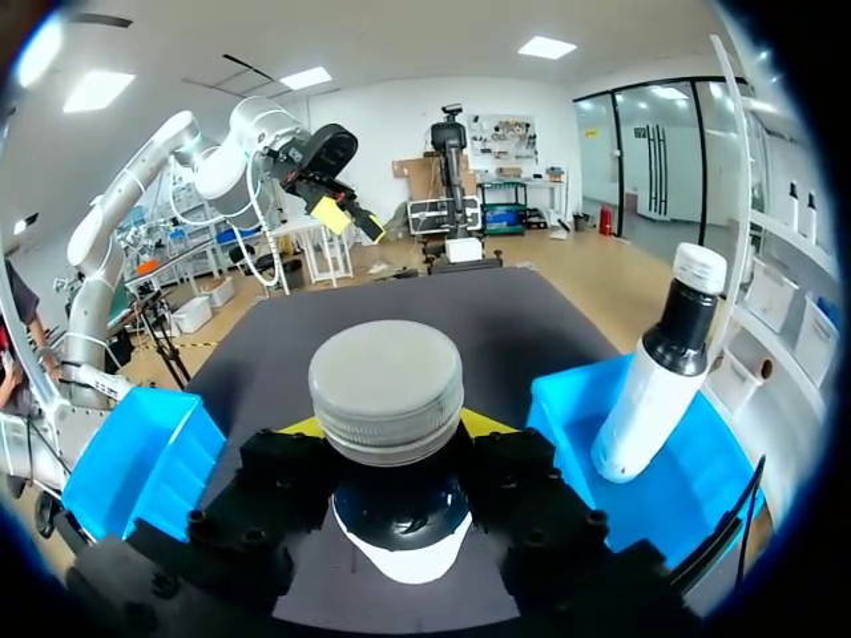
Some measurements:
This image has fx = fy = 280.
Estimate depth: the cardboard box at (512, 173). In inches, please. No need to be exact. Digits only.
149
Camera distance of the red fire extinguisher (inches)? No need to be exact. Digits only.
131
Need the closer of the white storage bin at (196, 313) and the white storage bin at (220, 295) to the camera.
white storage bin at (196, 313)
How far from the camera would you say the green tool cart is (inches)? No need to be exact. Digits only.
147
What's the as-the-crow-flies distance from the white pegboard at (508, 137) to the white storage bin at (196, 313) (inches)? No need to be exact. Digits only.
186
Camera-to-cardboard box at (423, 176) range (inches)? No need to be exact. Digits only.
141
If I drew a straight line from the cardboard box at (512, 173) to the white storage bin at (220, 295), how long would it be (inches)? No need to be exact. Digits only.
171
